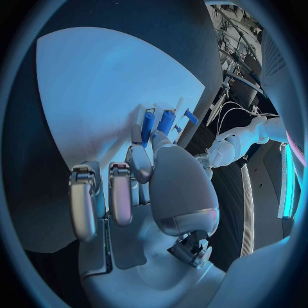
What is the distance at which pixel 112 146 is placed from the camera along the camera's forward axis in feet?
0.413

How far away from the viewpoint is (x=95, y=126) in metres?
0.088

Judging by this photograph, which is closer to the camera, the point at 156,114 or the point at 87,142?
the point at 87,142

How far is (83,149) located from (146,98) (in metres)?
0.105

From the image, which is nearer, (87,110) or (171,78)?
(87,110)

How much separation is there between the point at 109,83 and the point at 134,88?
0.034m

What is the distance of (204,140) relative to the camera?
1616 mm

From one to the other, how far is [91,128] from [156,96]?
10.5 cm

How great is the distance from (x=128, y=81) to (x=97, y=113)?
0.046 meters

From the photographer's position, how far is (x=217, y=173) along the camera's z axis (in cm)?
125.6

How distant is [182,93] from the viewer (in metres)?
0.177

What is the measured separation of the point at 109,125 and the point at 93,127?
22 mm

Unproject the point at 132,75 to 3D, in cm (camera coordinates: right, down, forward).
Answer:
(-2.2, -7.3, 8.3)

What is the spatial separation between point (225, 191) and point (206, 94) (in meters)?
1.485

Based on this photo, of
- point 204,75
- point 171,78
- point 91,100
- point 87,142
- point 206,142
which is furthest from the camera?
point 206,142

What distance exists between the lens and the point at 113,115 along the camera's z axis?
9.8cm

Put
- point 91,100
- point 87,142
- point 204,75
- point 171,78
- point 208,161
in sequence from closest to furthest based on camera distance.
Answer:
point 91,100 < point 87,142 < point 171,78 < point 204,75 < point 208,161

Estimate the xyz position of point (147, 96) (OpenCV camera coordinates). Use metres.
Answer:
(-0.007, -0.068, 0.117)

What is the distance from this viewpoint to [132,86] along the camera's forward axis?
9.2 cm

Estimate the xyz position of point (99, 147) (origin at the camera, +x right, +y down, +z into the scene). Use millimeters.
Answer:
(-74, -6, 109)

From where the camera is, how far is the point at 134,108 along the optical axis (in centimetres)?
11.6

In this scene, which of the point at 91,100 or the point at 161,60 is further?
the point at 161,60

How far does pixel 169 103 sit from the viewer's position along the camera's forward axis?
163 mm
